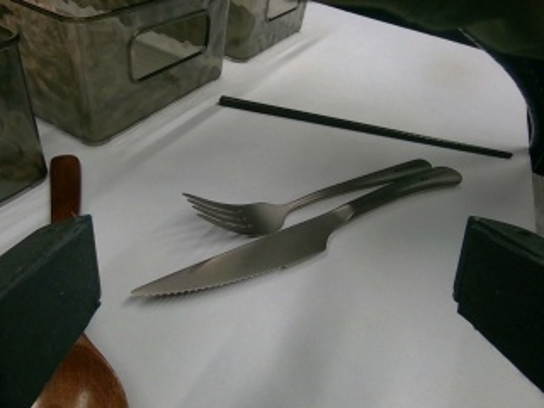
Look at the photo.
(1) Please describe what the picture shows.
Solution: The picture shows metal cutlery, a dark thin stick and a reddish-brown wooden spoon on a white surface, with translucent containers behind them and dark gripper jaws at the sides.
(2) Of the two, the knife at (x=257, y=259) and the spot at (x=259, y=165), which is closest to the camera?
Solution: The knife at (x=257, y=259).
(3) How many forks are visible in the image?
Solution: One fork
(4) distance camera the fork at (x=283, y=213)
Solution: 21.3 centimetres.
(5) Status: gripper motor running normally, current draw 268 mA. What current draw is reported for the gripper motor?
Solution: The reported current draw is 268 mA.
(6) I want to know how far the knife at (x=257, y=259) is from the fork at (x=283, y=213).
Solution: 4.0 centimetres.
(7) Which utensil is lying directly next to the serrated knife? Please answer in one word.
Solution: Fork
